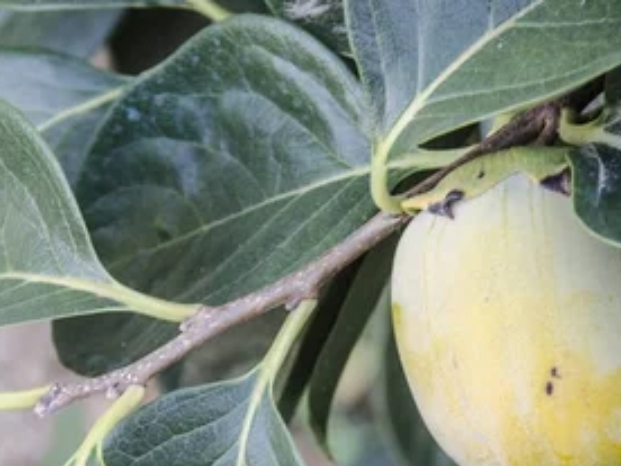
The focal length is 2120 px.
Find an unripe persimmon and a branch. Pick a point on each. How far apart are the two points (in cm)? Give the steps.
Unripe persimmon: pixel (541, 343), depth ≈ 38.7 cm
Branch: pixel (302, 278), depth ≈ 42.0 cm
Difference across the image ≈ 4.5 cm
Depth difference = 42.0 - 38.7 = 3.3 cm
Distance = √(difference across the image² + depth difference²) = √(4.5² + 3.3²) = 5.6 cm
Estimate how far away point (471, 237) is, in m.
0.392
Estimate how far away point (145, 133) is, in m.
0.463
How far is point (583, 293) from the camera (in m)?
0.386
